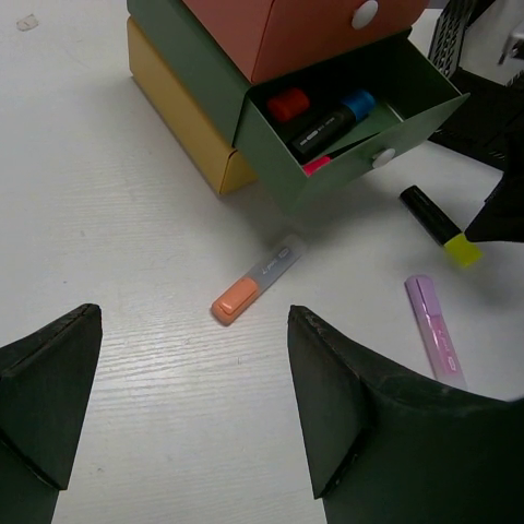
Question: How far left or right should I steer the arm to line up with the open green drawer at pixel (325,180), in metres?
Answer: right 0.096

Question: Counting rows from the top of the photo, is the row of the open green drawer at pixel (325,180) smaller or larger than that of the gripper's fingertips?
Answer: smaller

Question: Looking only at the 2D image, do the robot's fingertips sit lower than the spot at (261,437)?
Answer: no

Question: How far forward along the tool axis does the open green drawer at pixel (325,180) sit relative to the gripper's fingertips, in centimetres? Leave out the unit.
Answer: 18.2

